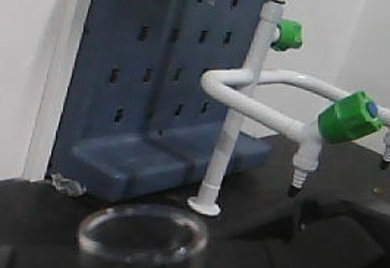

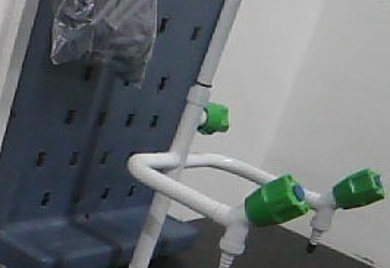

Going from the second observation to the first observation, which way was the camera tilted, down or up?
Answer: down
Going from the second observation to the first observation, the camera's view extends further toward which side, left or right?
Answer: left
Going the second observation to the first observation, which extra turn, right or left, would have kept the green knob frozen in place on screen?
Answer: right
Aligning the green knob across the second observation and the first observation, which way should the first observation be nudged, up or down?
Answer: down
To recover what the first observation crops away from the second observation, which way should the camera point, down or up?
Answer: up
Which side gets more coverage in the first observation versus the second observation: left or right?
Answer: left
